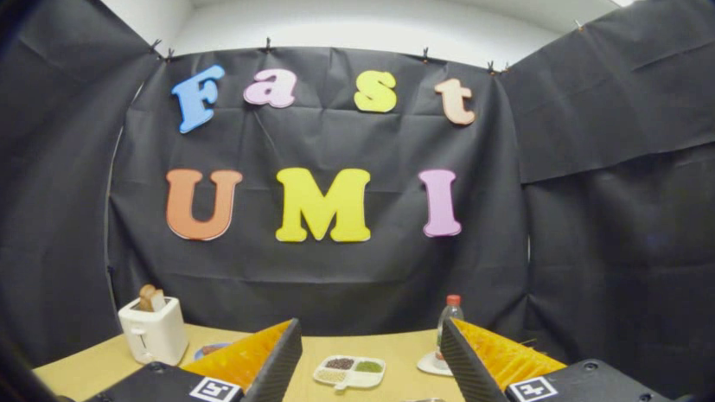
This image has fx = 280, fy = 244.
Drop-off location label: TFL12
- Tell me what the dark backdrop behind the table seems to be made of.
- It seems to be made of black fabric.
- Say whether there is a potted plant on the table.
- No, there isn't.
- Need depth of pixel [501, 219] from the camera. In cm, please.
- 100.2 cm
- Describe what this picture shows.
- A gripper's two orange-lined fingers reach toward a table holding a white toaster, a divided dish and a bottle, with colorful letters on a black backdrop behind.
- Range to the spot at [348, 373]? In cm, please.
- 52.3 cm
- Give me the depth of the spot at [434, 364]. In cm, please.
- 54.0 cm
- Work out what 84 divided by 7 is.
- 12
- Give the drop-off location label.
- TFL12
